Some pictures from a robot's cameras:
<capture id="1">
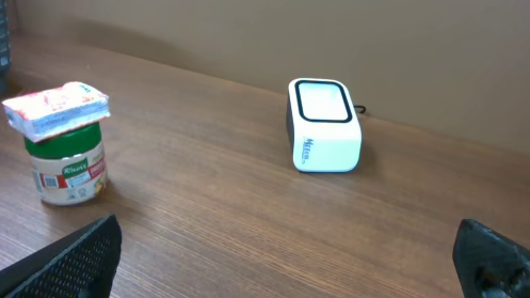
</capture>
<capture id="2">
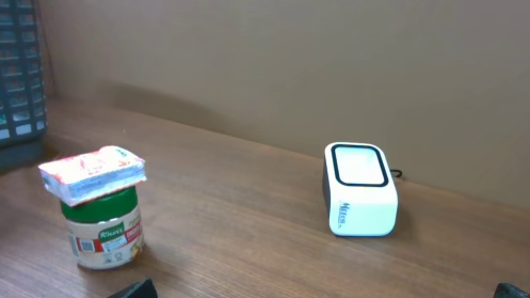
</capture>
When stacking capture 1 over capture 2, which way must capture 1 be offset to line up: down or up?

down

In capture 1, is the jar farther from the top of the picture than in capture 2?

no

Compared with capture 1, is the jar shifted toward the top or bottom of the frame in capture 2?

bottom

